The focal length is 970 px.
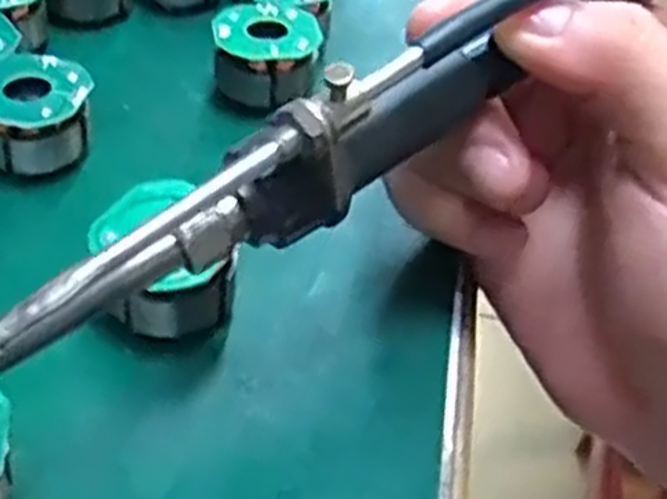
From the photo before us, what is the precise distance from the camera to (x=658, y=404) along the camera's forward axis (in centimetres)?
20.2

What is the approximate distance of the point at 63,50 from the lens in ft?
0.975

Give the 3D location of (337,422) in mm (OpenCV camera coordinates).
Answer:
(1, 34, 197)

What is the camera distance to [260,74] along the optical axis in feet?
0.880

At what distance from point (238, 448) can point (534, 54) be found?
0.307 ft

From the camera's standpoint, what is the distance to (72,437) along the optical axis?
0.624 feet

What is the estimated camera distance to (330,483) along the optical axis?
185 millimetres

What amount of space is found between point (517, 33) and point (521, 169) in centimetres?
2.7

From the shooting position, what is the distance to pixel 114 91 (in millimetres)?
282

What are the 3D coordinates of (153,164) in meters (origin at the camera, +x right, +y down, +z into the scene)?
(-0.049, -0.023, 0.260)

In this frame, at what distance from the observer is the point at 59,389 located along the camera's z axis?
0.650ft

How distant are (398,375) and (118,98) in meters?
0.126

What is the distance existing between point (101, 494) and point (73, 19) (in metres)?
0.172

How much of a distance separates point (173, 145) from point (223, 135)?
0.046 feet

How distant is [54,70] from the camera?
0.815 ft

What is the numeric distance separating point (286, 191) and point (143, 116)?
0.399 feet

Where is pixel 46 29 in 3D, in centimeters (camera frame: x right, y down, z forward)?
(-9.0, -6.9, 29.6)

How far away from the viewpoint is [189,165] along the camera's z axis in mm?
261
